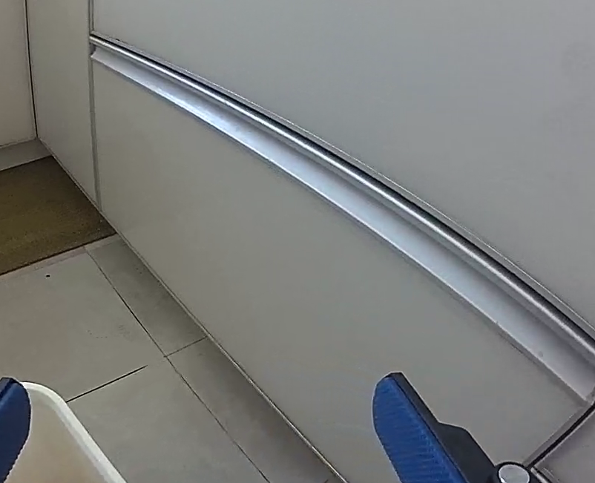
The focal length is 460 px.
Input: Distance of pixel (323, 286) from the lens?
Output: 39.9 cm
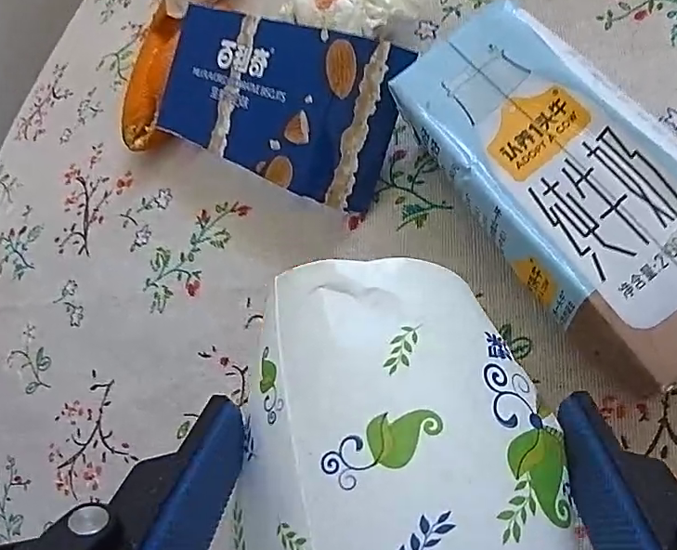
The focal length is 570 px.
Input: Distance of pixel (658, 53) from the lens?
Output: 16.6 cm
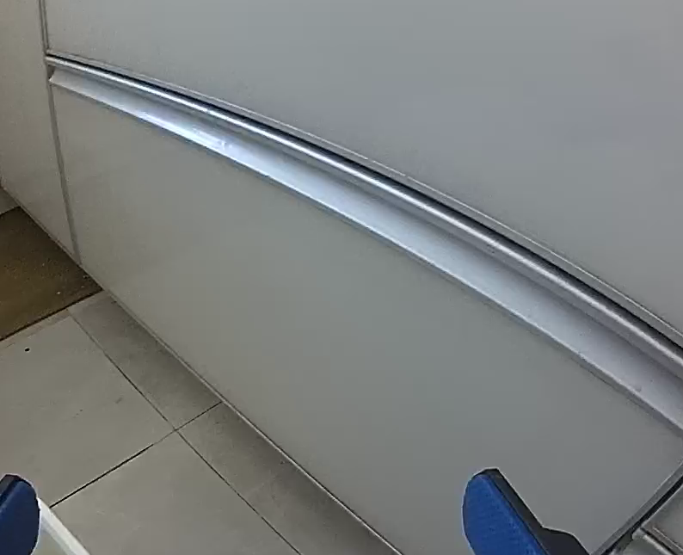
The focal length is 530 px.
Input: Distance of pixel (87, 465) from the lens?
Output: 55.4 cm
